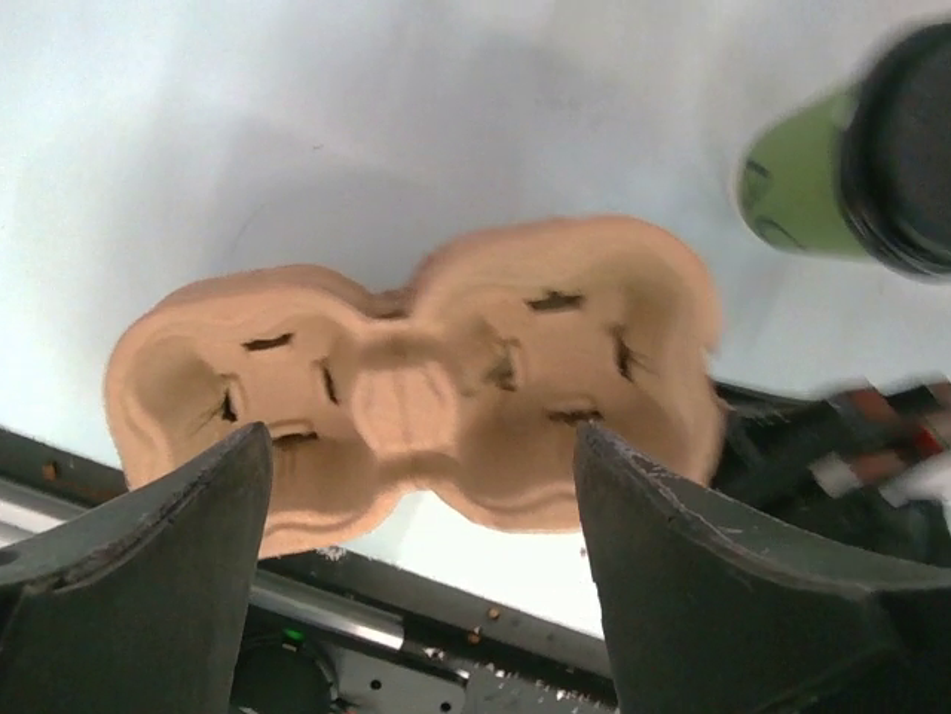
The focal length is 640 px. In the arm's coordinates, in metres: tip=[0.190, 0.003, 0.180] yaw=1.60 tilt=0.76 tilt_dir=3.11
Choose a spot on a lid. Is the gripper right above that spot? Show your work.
Lid: pixel (947, 145)
Where the gripper would land: (410, 384)
Error right in the picture: about 0.178 m
Error up in the picture: about 0.080 m
Picture right, in the arm's axes = (cos(yaw), sin(yaw)) = (cos(1.60), sin(1.60)) = (-0.029, 1.000)
Picture up, in the arm's axes = (-sin(yaw), cos(yaw)) = (-1.000, -0.029)
Move = error right * picture right + error up * picture up = 0.178 * (-0.029, 1.000) + 0.080 * (-1.000, -0.029) = (-0.085, 0.176) m
Target = tip + move = (0.190, 0.003) + (-0.085, 0.176) = (0.105, 0.179) m
Distance to move = sqrt((-0.085)^2 + 0.176^2) = 0.195 m
Lined up (within 0.02 m)? 0.195 >= 0.02, so no
